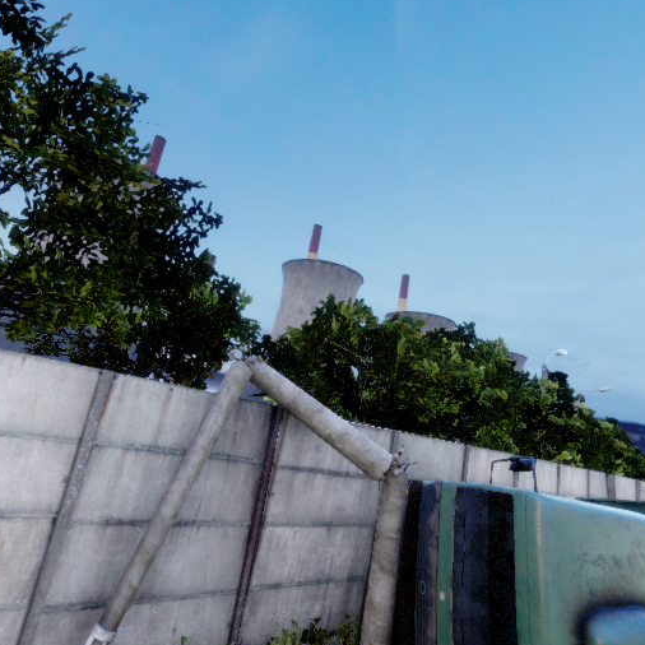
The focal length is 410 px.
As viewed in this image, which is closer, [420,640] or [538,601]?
[538,601]

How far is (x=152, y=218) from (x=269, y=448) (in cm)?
483

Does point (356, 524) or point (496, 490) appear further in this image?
point (356, 524)

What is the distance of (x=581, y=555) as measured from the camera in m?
5.14

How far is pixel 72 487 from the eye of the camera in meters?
5.12

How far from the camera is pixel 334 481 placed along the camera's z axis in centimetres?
778

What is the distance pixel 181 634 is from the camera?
5.97 metres

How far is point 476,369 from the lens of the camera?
14624mm

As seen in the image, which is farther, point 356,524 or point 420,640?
point 356,524

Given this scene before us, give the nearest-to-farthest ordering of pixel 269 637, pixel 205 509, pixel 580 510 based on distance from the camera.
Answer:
pixel 580 510 → pixel 205 509 → pixel 269 637

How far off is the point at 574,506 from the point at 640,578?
3.12 ft

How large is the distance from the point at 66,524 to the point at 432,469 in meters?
7.46

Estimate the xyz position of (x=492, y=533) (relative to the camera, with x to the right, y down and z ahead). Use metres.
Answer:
(2.59, 3.24, 6.76)

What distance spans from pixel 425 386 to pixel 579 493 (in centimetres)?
781

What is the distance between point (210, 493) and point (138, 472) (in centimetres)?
123

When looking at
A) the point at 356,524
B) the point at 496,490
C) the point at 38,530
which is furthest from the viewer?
the point at 356,524

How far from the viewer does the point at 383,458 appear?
692 cm

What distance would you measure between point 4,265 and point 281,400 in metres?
5.69

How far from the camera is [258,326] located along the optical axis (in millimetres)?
13778

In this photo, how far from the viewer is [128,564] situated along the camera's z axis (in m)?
5.52

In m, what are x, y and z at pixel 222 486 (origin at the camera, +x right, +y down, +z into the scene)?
(-1.60, 2.56, 6.47)

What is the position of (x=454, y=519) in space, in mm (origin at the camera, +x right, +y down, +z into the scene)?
(1835, 2771, 6139)

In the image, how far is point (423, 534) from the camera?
657cm
